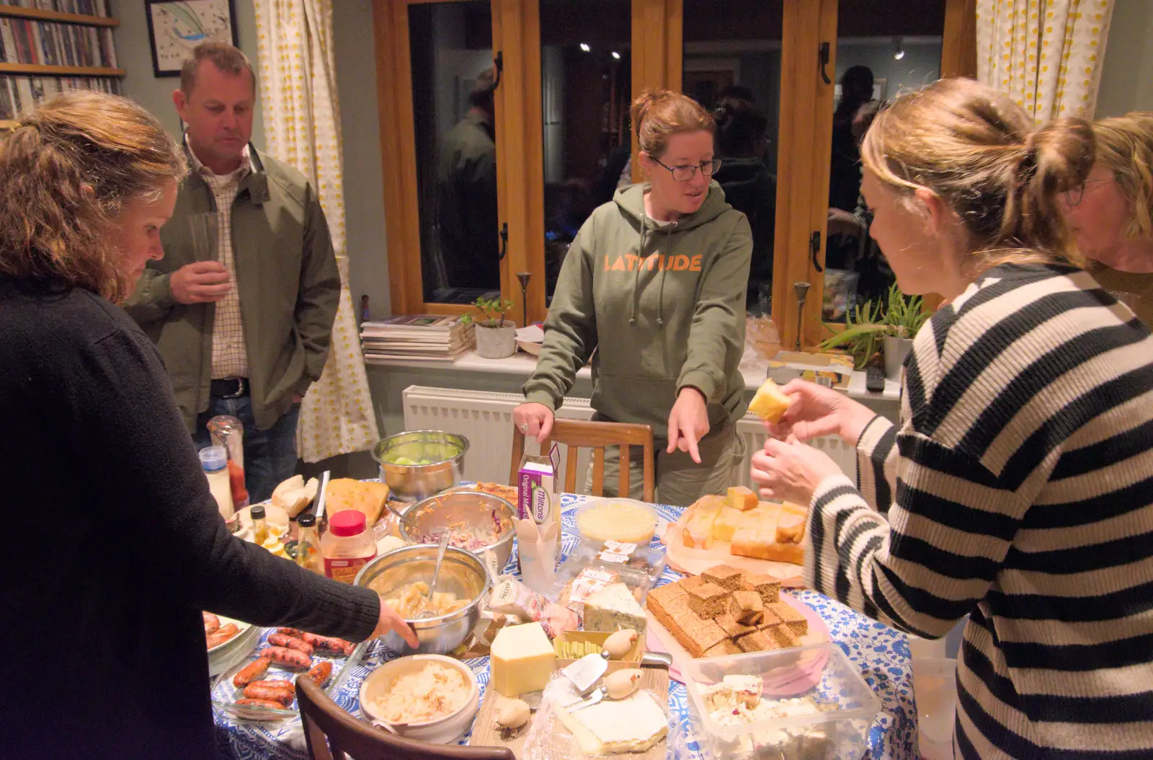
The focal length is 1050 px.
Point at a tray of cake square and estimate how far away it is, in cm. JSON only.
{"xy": [728, 616], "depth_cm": 172.1}
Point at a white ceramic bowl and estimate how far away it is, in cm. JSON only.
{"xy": [428, 727], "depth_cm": 148.3}
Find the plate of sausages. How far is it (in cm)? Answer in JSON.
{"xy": [280, 673], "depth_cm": 166.6}
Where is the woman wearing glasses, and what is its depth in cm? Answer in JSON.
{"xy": [655, 308], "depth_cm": 251.8}
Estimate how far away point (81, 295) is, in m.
1.333
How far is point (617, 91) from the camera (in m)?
3.469
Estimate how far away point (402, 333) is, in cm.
355.1
